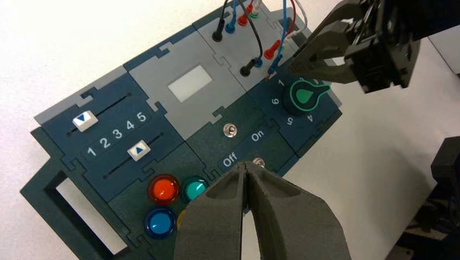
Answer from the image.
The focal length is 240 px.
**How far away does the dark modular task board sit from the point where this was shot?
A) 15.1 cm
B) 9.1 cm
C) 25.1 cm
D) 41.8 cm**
C)

